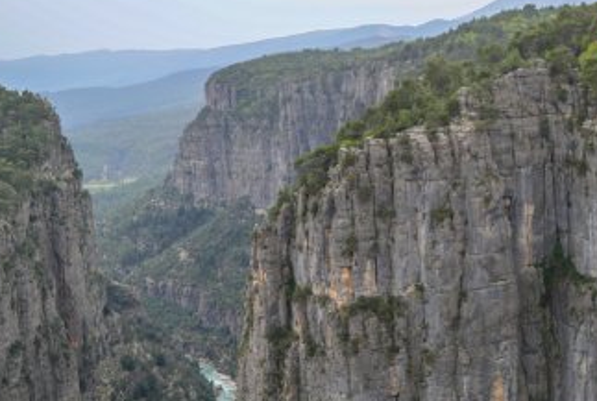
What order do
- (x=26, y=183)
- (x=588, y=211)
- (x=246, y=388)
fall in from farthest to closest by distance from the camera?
(x=26, y=183)
(x=246, y=388)
(x=588, y=211)

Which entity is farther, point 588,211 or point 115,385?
point 115,385

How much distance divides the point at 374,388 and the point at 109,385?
135 feet

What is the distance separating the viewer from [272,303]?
57189mm

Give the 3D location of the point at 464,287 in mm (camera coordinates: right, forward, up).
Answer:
(10009, 50199, -5220)

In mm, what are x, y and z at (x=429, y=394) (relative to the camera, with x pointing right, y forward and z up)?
(7846, 50296, -11365)

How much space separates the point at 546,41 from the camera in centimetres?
5683

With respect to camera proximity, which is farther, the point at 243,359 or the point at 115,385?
the point at 115,385

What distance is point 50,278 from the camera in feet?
261

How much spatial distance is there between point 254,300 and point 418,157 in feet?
54.2

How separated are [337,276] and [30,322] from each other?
3248 cm

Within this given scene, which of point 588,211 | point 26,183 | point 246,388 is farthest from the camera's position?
point 26,183

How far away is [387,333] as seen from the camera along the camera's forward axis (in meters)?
50.7

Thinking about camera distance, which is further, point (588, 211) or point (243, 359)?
point (243, 359)

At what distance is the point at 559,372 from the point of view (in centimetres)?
5175

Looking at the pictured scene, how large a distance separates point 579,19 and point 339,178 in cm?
2240

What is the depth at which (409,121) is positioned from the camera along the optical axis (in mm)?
53042

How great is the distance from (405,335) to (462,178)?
32.4ft

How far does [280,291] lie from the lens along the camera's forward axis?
5714 centimetres

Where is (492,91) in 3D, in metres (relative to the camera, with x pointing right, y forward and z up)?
(12.08, 50.93, 6.75)

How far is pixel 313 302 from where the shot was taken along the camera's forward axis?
5342 centimetres

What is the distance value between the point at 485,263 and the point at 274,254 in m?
14.3

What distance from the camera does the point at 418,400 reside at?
1986 inches
